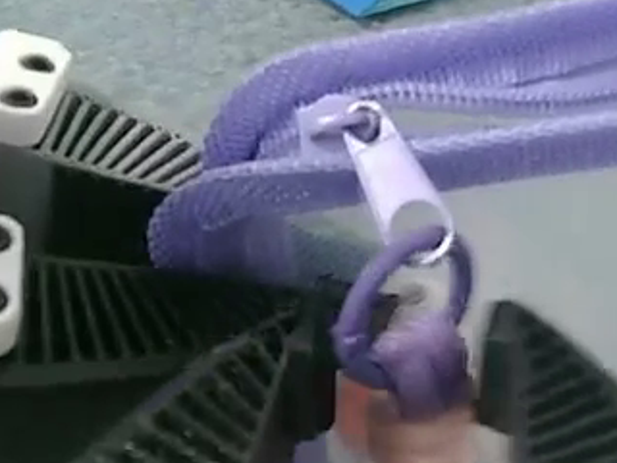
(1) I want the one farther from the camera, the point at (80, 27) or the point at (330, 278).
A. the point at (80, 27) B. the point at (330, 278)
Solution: A.
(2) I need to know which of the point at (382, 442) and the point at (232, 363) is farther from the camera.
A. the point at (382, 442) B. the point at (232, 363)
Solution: A.
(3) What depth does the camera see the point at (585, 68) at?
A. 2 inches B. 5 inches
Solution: B.
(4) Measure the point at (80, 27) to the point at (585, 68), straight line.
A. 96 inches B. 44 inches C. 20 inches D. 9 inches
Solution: C.
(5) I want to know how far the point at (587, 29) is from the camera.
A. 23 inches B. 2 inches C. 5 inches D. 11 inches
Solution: C.
